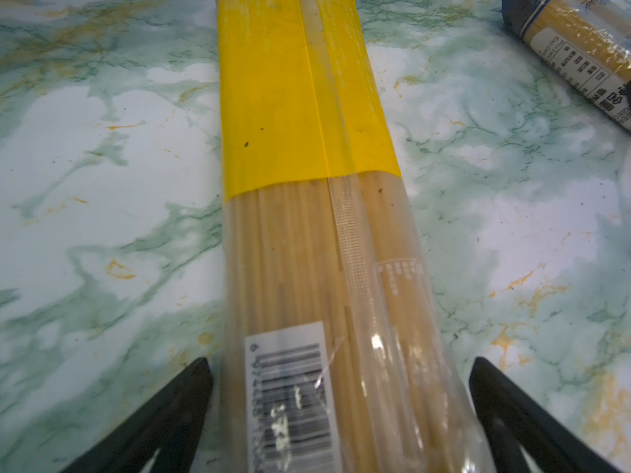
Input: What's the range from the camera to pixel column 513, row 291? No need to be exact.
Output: ~12 cm.
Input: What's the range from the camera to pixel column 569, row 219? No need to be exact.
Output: ~13 cm.
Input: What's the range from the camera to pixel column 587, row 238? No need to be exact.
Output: ~13 cm.
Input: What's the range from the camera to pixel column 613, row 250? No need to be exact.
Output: ~13 cm.
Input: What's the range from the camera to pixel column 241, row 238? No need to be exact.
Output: ~10 cm.
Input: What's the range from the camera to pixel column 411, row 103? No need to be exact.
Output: ~16 cm.
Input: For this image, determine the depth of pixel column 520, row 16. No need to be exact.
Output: ~17 cm.
